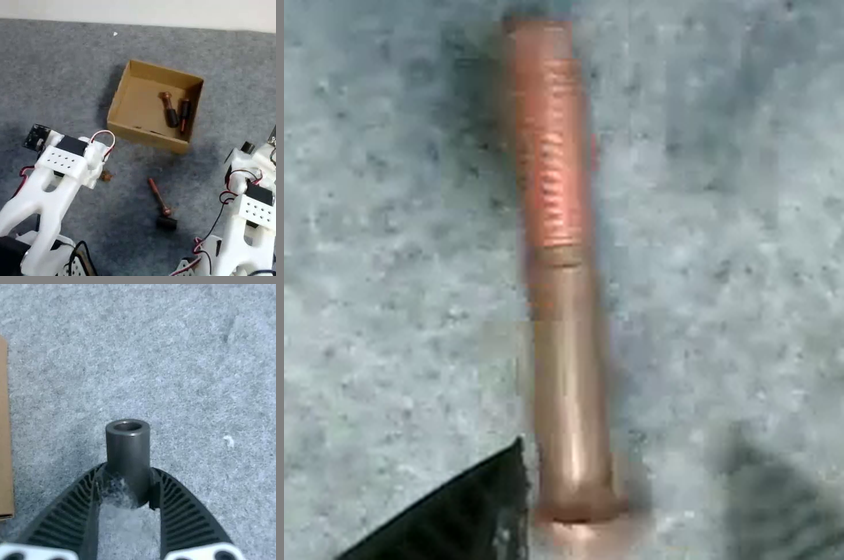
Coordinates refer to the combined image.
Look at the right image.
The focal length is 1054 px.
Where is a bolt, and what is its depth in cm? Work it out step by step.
Location: (552, 226)
Endpoints: (532, 15), (584, 523)
Apparent size = √((584 − 532)² + (523 − 15)²) = 511 px
Real size ≈ 7.3 cm
Distance = focal length × real size ÷ apparent size = 1054 × 7.3 ÷ 511 = 15.1 cm
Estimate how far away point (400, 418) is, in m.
0.15
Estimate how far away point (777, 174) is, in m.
0.14
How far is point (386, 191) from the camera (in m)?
0.14
